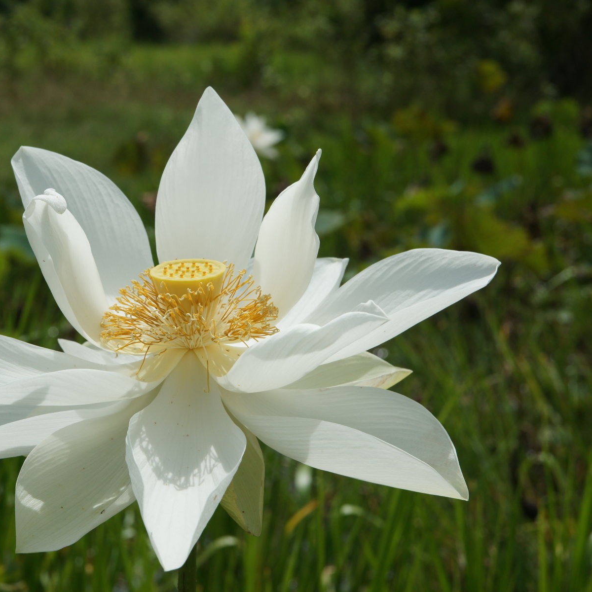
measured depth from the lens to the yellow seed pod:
18.4 in
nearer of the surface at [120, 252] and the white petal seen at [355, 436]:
the white petal seen at [355, 436]
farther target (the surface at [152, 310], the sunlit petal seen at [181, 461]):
the surface at [152, 310]
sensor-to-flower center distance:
18.4 in
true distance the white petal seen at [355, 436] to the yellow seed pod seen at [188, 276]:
4.2 in
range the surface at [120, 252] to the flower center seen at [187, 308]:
2.0 in
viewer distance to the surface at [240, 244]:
19.3 in
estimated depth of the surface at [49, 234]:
17.4 in
